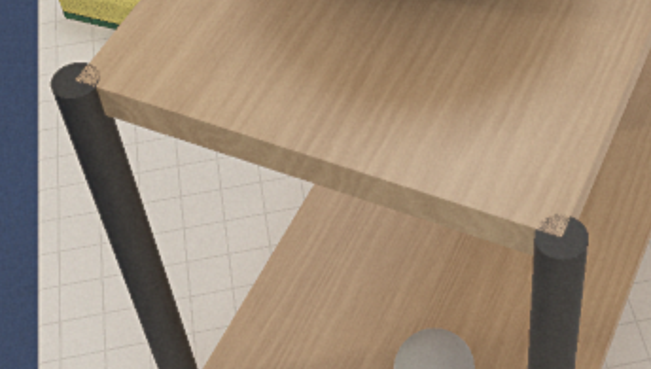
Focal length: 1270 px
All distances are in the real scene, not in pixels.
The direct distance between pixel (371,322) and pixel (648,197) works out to 172 mm.
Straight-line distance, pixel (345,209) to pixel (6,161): 1025 mm.
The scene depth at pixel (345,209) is 722 mm.
